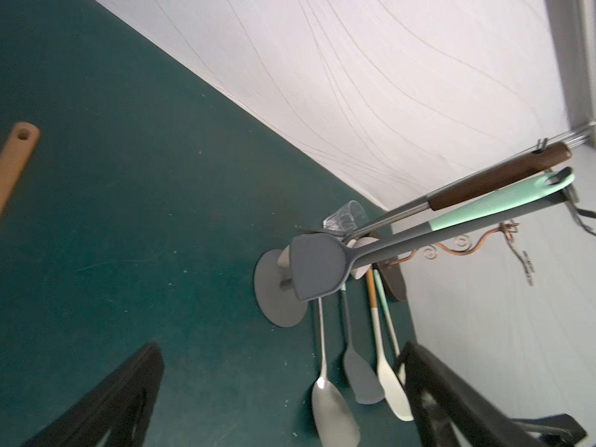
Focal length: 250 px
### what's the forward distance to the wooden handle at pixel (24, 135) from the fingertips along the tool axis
24.2 cm

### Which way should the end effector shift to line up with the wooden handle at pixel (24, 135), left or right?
left

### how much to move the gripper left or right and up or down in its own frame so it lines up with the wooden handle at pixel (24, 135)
left by 30.5 cm / up by 3.4 cm

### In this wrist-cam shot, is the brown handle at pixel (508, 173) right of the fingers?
yes

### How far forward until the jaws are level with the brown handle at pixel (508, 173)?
16.7 cm

